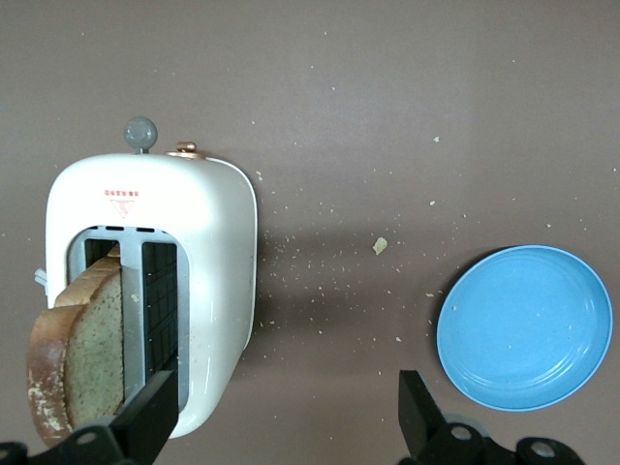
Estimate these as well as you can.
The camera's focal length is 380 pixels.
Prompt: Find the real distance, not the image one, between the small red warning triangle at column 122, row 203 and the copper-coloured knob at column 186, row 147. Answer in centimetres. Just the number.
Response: 12

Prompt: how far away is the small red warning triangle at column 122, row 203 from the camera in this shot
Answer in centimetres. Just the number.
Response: 26

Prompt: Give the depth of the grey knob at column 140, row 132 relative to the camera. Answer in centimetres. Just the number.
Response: 27

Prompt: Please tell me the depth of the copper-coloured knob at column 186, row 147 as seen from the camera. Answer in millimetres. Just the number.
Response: 360

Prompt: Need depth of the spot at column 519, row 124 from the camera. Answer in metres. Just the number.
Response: 0.41

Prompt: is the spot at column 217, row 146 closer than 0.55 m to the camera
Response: Yes

